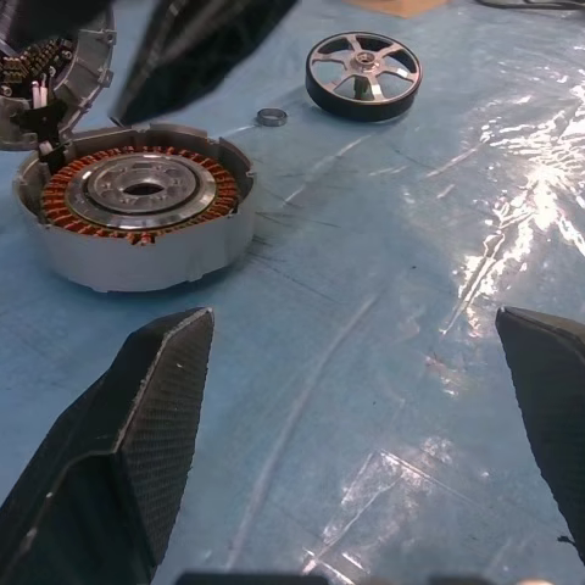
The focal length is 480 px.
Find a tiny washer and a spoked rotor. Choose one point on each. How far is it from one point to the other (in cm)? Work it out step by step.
Tiny washer: pixel (271, 117), depth ≈ 31.8 cm
Spoked rotor: pixel (365, 76), depth ≈ 33.0 cm
Offset in the image plane ≈ 7.2 cm
Depth offset = 33.0 − 31.8 = 1.2 cm
Total distance = √(offset in the image plane² + depth offset²) = √(7.2² + 1.2²) = 7.3 cm
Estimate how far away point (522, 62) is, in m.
0.458
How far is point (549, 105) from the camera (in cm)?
38.7
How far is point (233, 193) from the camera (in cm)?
20.5
